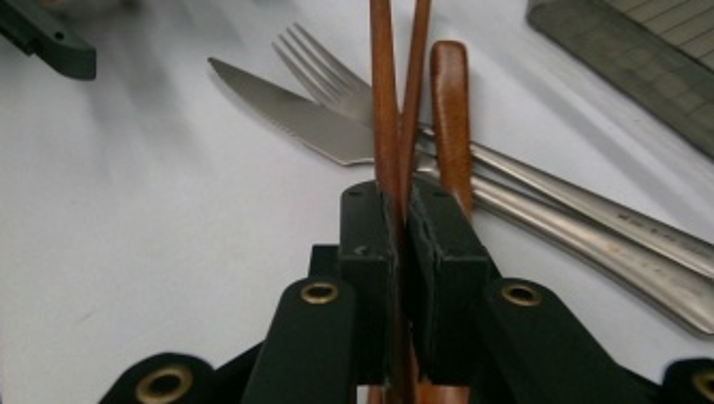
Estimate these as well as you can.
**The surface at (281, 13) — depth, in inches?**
I'd estimate 10.0in.

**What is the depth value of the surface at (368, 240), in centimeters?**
I'd estimate 7.8cm.

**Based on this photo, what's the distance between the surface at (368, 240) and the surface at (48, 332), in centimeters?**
My estimate is 15.0cm.

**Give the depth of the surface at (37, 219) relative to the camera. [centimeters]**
About 19.5cm from the camera.

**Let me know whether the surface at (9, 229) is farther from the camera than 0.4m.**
No

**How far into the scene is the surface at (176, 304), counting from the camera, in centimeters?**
16.7cm from the camera.

